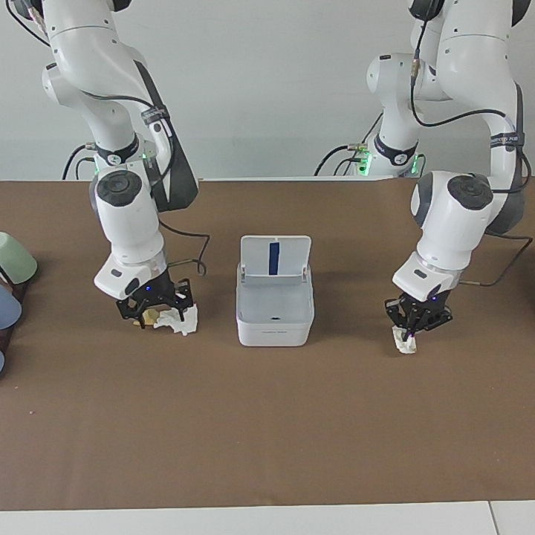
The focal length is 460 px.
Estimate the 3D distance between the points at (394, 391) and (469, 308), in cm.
27.7
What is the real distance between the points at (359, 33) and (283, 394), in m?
1.28
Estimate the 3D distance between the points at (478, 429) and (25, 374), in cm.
88.9
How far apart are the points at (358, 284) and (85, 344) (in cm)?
61.1
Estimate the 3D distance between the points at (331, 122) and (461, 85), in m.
1.15
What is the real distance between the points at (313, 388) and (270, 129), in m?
1.27
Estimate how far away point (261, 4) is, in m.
1.48
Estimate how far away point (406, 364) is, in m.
0.94
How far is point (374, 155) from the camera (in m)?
1.35
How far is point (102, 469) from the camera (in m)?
0.81
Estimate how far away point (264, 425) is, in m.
0.86
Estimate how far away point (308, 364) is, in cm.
93.5
